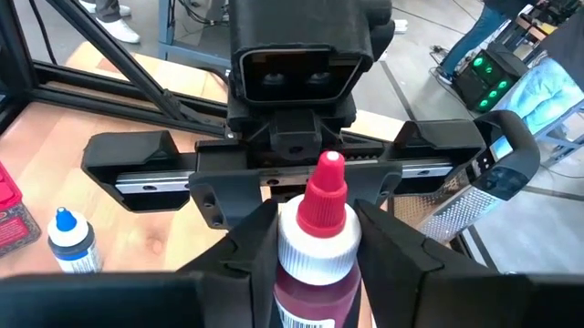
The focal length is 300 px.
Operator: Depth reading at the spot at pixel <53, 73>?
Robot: approx. 18.2 in
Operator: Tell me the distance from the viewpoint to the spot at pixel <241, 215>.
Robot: approx. 5.5 in
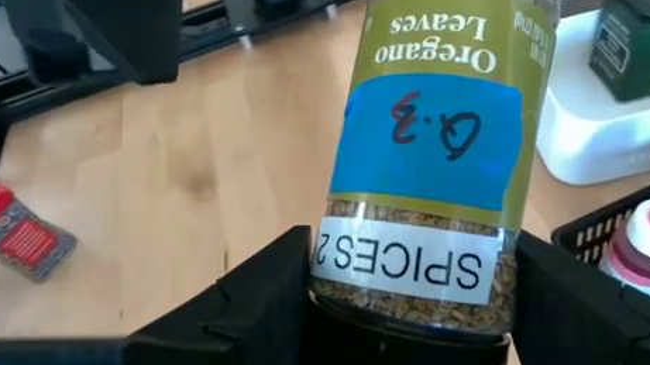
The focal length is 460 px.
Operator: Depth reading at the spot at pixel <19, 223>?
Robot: approx. 14.9 in
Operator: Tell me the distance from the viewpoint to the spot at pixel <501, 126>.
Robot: approx. 3.2 in
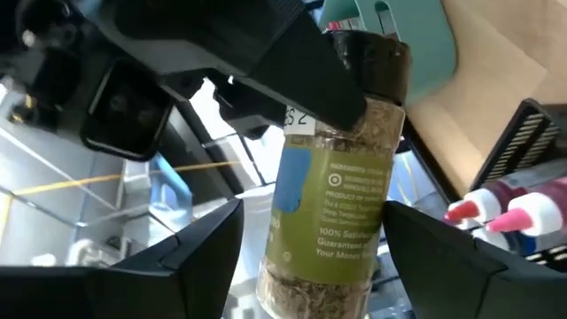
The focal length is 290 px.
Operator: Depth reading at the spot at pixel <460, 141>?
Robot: approx. 16.1 in
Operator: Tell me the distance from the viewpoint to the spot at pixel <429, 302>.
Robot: approx. 3.0 in
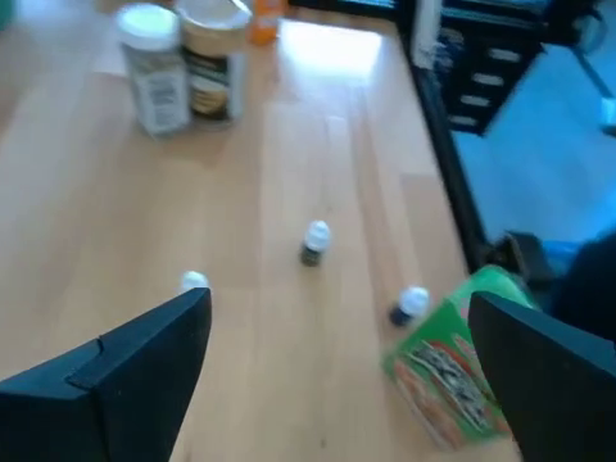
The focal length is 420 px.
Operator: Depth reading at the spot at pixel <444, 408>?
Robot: approx. 10.3 in
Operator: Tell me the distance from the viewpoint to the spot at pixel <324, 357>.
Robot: approx. 12.2 in
